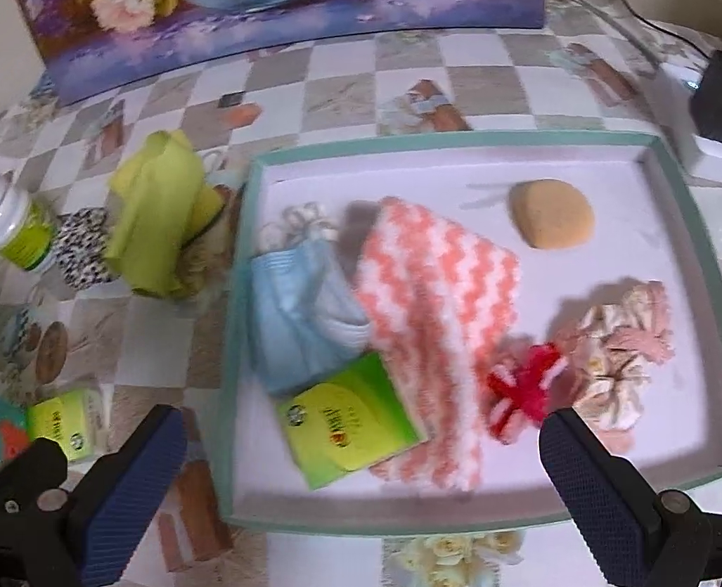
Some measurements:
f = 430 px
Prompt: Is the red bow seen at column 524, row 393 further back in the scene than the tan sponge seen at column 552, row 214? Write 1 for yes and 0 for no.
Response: 0

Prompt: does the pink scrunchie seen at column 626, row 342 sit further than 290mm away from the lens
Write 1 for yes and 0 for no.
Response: 0

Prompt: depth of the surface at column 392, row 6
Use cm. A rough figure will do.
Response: 36

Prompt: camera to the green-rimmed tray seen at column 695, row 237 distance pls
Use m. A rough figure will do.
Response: 0.22

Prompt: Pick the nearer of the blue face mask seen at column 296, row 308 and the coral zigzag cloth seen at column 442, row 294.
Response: coral zigzag cloth

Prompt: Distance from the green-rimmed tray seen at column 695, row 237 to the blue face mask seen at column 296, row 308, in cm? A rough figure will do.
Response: 26

